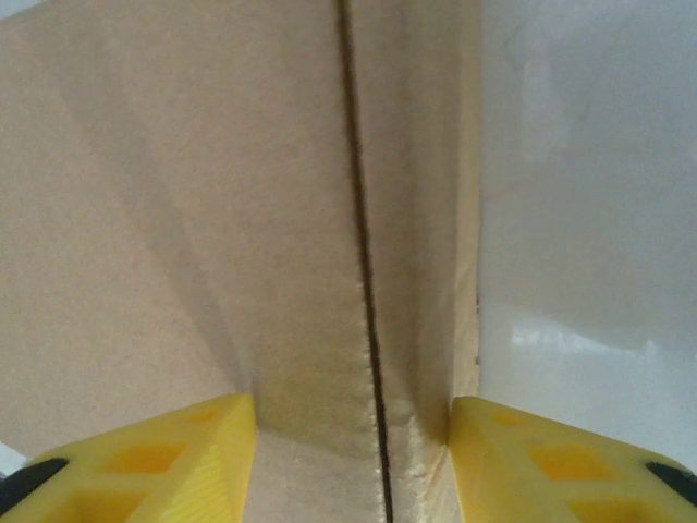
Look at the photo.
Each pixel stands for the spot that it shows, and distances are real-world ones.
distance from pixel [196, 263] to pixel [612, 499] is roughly 3.8 inches
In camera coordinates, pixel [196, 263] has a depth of 4.3 inches.
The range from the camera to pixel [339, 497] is 4.3 inches.
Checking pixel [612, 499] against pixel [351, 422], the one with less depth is pixel [612, 499].
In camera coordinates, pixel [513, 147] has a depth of 3.9 inches.
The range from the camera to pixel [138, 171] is 4.4 inches.
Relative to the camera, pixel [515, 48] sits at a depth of 3.6 inches.
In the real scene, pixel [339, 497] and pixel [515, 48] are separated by 4.5 inches, point to point.
